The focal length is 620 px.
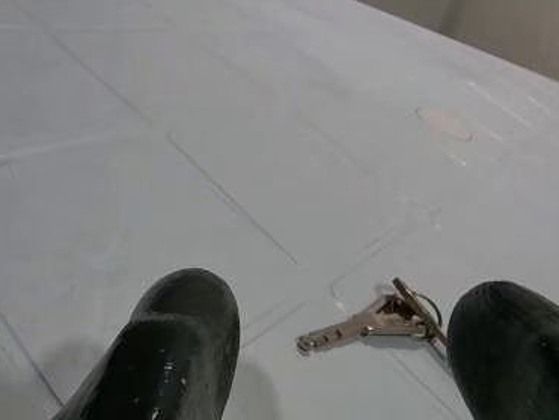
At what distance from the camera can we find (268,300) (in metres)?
0.222

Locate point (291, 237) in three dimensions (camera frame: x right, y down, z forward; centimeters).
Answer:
(0.6, 1.2, 26.3)

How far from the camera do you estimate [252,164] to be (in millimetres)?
308

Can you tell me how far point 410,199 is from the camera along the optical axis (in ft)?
1.130

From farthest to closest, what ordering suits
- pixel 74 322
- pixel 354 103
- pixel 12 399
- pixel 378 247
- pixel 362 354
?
pixel 354 103 → pixel 378 247 → pixel 362 354 → pixel 74 322 → pixel 12 399

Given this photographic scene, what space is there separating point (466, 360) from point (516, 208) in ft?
1.057

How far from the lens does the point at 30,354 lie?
166 mm

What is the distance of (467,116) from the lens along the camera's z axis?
1.767ft

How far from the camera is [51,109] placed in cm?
28.4

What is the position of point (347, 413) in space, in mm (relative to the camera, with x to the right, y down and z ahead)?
(22, 64, 188)

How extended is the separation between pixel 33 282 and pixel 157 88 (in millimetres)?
181

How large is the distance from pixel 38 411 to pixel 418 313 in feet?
0.465

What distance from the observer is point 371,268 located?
26.4 centimetres

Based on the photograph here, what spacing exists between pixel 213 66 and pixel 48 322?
26.4 cm

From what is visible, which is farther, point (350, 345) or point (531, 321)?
point (350, 345)

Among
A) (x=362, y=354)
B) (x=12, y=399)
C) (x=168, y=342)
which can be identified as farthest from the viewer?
(x=362, y=354)

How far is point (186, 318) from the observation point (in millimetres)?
83

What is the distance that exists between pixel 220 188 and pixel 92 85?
0.322 ft

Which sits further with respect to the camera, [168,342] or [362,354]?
[362,354]

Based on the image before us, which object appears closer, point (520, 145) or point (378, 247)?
point (378, 247)

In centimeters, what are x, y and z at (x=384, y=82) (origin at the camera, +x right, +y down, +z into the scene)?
(9.3, -11.1, 53.4)

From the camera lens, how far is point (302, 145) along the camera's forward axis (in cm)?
35.2
